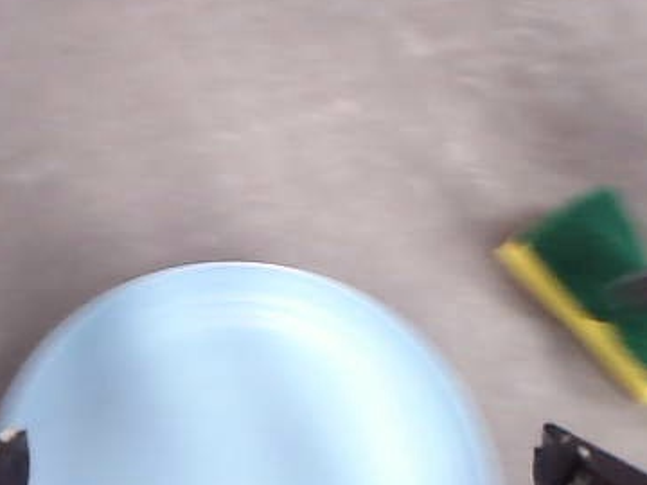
Out of the spot at pixel 119,356 and the spot at pixel 556,444, the one further from the camera is the spot at pixel 119,356.
Depth-wise, of the spot at pixel 313,117 and the spot at pixel 437,467, the nearer is the spot at pixel 437,467.
The spot at pixel 439,299 has a depth from the camera of 42 cm.
The depth of the spot at pixel 148,182 is 43 cm.
In this image, the depth of the spot at pixel 635,367 is roughly 40 cm.
